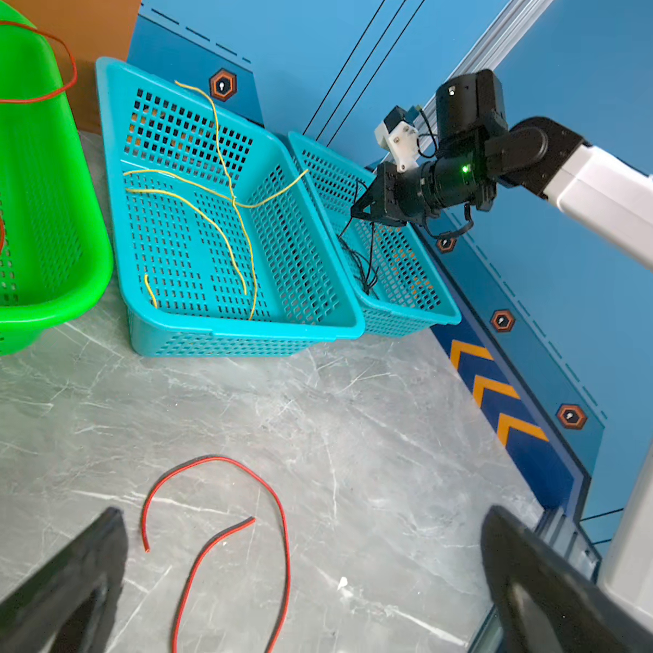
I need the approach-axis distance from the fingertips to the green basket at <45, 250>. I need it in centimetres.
24.9 centimetres forward.
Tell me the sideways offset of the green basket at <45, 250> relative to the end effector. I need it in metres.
Something like 0.229 metres left.
